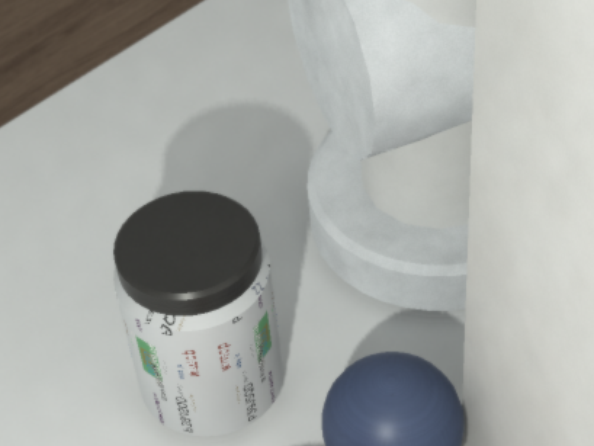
Find the distance between the ball seen at column 392, row 423 and the camera. In m, please.
0.608
What depth would a depth sensor at the camera report for the jar seen at column 199, row 313? In m, please.
0.612
Which of these two is further from the camera: the surface at column 421, row 401, the surface at column 299, row 169?
surface at column 299, row 169
distance from camera to the surface at column 198, row 266? In m, please.
0.614
